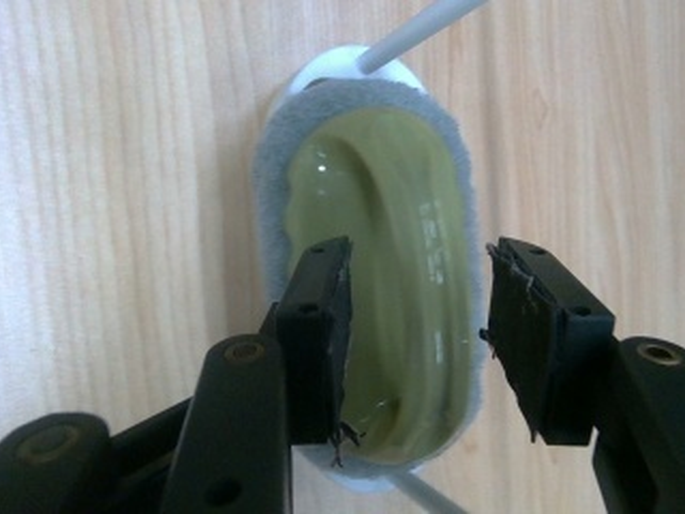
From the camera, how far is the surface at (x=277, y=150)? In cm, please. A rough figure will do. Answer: 14cm
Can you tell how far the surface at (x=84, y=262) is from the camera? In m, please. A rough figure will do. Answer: 0.16m
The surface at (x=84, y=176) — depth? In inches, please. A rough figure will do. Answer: 6in
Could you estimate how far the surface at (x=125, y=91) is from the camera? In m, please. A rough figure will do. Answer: 0.16m
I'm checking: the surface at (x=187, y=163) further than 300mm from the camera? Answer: no
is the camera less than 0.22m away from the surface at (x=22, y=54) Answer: yes
